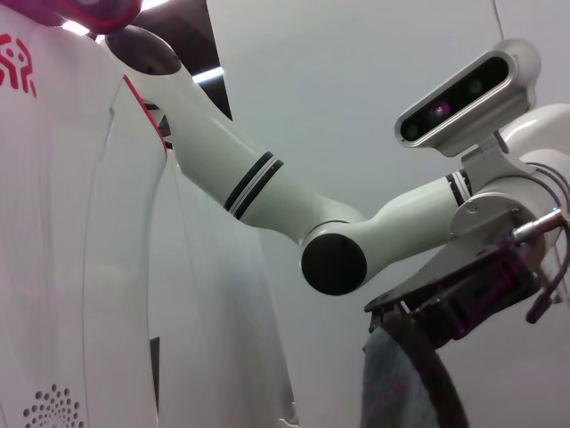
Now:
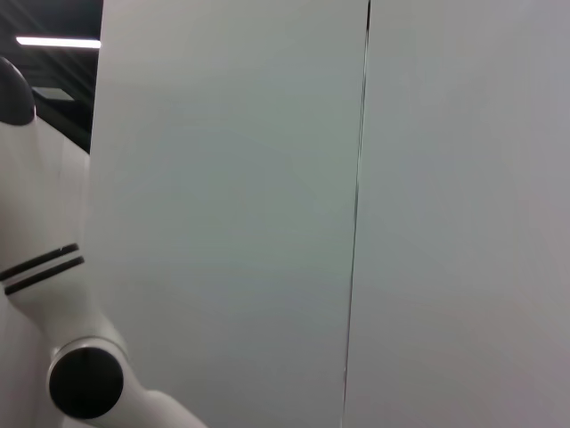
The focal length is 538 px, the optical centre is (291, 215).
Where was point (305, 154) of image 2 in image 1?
[440, 44]
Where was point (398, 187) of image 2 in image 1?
[555, 40]
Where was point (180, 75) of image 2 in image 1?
[291, 18]
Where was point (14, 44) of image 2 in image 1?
hidden
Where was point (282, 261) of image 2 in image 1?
[451, 160]
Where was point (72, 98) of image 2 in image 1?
hidden
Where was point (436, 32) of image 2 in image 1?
out of view
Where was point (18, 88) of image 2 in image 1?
[163, 47]
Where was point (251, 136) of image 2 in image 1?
[378, 49]
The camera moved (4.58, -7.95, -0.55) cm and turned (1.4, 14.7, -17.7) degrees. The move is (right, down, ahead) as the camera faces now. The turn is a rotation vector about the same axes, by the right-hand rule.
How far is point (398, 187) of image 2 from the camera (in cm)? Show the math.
Same point in image 1: (555, 40)
Lens distortion: small
Without the rotation = (555, 40) rotated by (-1.4, -14.7, 17.7) degrees = (434, 130)
Parallax in y = 130 − 187 = -57 px
Pixels from centre = 130 − 215 = -85 px
Depth = (focal length × move down − pixels from centre × move ahead) ÷ parallax = (538 × (-7.95) − (-85) × (-0.55)) ÷ (-57) = (-4277.1 − 46.75) ÷ (-57) = -4323.85 ÷ (-57) = 75.9 cm
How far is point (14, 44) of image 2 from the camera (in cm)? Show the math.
Same point in image 1: hidden, so can't triangulate
Depth by eye ≈ 379.6 cm
